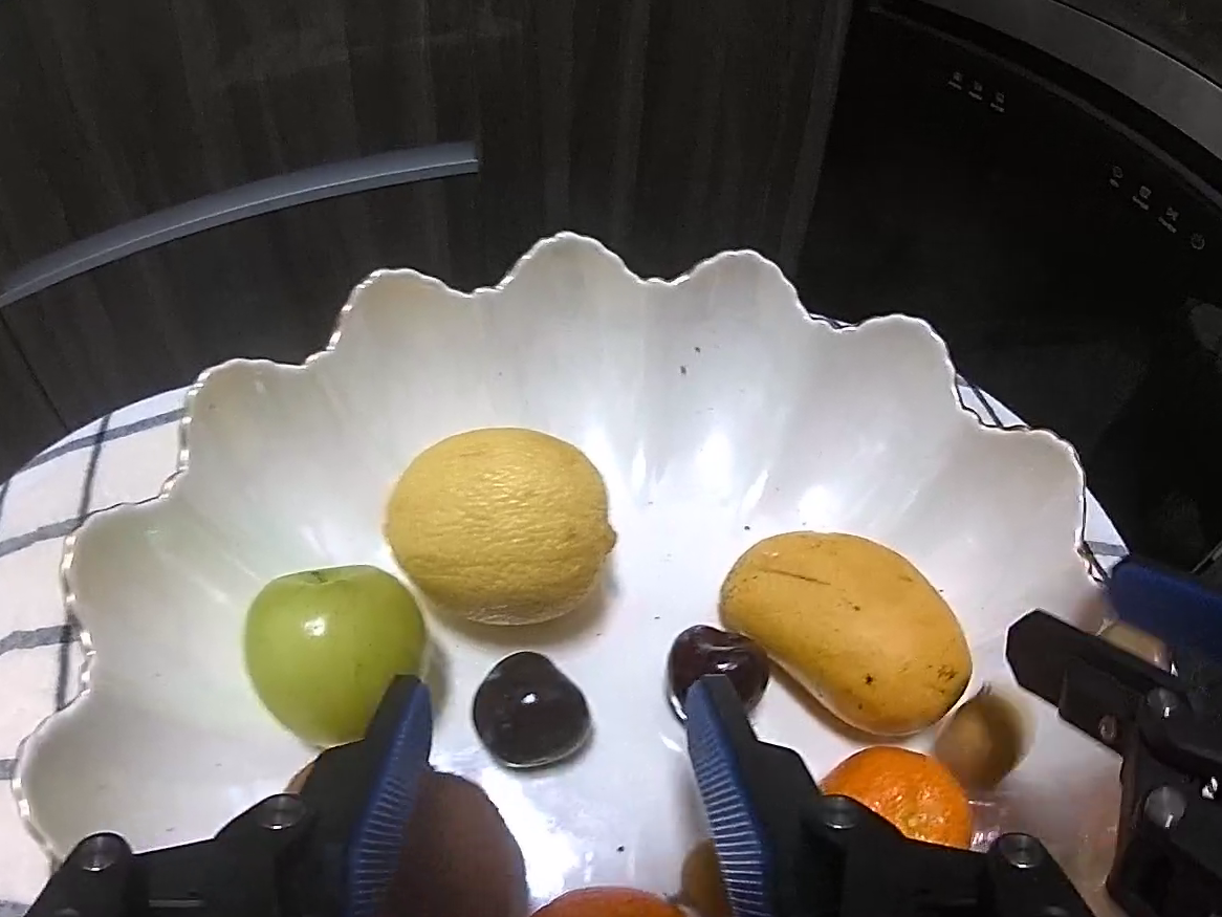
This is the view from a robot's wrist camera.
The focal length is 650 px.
### Which vertical edge of the picture, right or left, is nearest to the scalloped white bowl located at [1018, 486]?
right

### Would shoving the scalloped white bowl located at [1018, 486] leftward bring it closer to the middle of the picture?
yes

